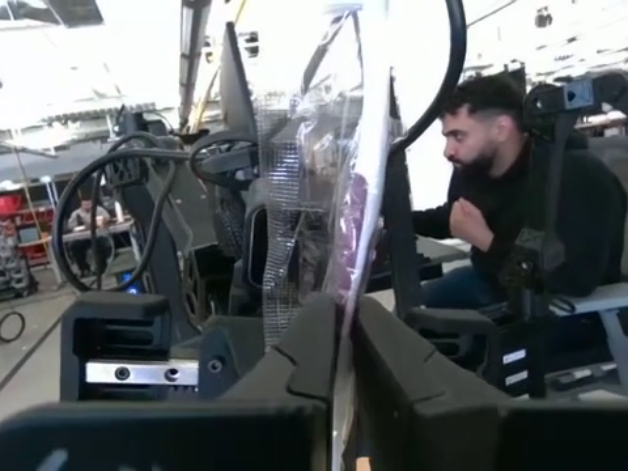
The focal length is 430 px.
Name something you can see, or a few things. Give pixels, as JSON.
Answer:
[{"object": "person", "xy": [508, 183]}, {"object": "clear wrapping", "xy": [346, 196]}]

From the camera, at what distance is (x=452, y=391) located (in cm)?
6.1

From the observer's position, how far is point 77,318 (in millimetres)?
175

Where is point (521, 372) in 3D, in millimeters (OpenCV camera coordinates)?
(359, 237, 737)

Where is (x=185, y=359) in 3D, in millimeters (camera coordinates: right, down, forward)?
(-53, 51, 171)

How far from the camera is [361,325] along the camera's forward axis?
8.8 centimetres

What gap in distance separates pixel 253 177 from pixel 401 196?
0.390 m

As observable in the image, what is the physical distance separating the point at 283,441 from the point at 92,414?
0.016 m

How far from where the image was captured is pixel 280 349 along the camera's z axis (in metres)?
0.075

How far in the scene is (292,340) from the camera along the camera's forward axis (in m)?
0.079

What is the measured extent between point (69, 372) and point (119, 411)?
0.553 ft

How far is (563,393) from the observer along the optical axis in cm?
87.8

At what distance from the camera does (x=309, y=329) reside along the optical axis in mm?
84

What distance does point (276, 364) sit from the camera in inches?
2.73
